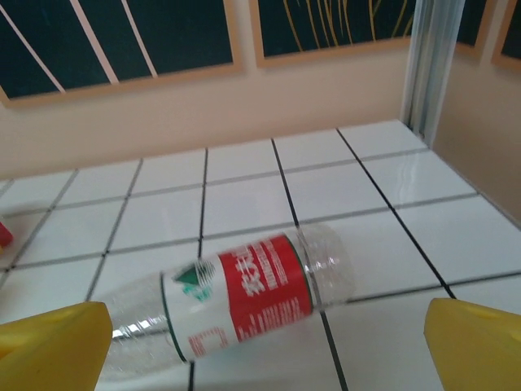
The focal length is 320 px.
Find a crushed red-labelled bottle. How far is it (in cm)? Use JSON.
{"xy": [177, 315], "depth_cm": 19.4}
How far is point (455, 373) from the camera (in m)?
0.080
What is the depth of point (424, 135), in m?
0.486
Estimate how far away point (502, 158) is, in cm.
36.6
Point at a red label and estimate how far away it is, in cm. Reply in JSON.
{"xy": [266, 283], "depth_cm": 20.5}
